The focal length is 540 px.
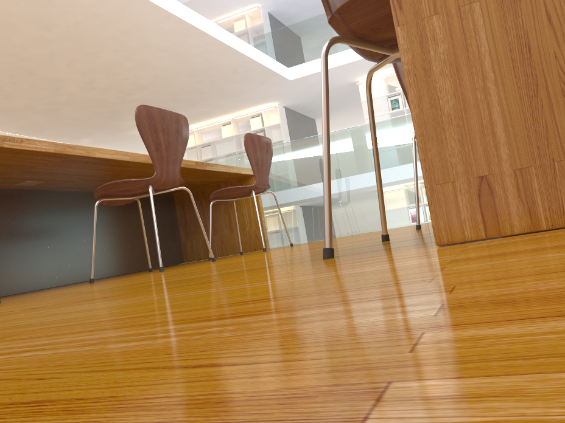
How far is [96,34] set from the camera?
6776 millimetres

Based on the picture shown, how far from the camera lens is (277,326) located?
241 mm

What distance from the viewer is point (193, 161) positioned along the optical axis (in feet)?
10.6

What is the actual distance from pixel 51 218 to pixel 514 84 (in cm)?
296

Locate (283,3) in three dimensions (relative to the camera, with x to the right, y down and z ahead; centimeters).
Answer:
(2, -419, 1084)

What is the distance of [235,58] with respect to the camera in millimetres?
8065

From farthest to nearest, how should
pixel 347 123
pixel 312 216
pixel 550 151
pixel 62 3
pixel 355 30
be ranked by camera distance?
1. pixel 347 123
2. pixel 62 3
3. pixel 312 216
4. pixel 355 30
5. pixel 550 151

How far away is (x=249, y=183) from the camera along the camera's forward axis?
13.2 feet

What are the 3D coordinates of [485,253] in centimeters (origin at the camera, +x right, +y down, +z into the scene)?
(16, 3, 44)

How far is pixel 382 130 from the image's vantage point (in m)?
3.82

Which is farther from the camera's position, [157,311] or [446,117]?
[446,117]

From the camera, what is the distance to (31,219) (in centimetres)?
296

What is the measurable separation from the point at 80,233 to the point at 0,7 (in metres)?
3.93

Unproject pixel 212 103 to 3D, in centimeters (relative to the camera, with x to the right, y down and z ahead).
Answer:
(-128, -198, 983)

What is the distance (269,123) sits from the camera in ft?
36.0

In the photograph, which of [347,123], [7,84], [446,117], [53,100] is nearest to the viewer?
[446,117]

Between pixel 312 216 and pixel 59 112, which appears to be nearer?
pixel 312 216

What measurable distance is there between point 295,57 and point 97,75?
3340 millimetres

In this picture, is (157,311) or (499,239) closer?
(157,311)

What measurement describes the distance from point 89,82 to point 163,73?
3.72 feet

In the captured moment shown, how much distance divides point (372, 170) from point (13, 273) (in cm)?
237

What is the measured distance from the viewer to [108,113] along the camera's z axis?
9.64 meters

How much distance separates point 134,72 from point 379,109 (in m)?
4.40
